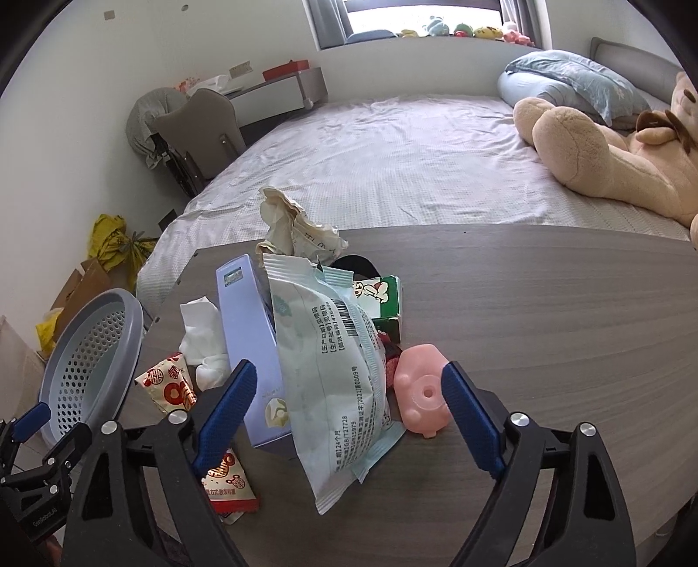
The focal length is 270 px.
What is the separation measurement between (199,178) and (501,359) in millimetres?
1538

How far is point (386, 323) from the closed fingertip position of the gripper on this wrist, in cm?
4.1

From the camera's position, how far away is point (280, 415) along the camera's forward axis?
11.6 cm

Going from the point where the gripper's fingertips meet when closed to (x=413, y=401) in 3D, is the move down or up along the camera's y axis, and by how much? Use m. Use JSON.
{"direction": "down", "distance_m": 0.019}

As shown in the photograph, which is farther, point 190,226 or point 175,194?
point 175,194

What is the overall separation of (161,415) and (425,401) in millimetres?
211

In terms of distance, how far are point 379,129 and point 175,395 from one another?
92.1cm

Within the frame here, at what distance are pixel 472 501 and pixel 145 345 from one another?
323 mm

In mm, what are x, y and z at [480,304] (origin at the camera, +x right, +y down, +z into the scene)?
(97, 9, 181)

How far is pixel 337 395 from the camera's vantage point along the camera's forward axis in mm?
101

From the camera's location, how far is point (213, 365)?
16.3 centimetres

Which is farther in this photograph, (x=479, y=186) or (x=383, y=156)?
(x=383, y=156)

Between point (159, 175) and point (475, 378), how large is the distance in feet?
6.142

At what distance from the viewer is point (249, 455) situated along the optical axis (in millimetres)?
142

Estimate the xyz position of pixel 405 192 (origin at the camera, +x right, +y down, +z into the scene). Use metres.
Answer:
(0.105, -0.187, 0.473)

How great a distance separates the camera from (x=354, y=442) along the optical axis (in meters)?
0.097

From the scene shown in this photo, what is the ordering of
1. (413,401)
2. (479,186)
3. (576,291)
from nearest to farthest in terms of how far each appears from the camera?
(413,401), (576,291), (479,186)

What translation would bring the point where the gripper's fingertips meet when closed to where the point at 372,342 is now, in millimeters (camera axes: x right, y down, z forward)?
(9, -15, -15)

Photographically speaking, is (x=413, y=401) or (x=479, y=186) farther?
(x=479, y=186)

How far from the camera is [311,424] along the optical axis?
3.91 inches

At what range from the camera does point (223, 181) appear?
76.0 cm

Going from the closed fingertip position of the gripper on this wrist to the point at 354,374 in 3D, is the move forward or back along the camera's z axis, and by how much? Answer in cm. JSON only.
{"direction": "back", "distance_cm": 2.6}

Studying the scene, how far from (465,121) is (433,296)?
36.09 inches

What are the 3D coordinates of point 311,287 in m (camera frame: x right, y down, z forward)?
(-0.016, -0.002, 0.112)

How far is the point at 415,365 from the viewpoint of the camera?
133 millimetres

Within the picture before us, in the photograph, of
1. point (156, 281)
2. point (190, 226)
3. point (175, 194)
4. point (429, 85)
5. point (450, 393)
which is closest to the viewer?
point (450, 393)

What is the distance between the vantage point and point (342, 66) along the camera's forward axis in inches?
46.63
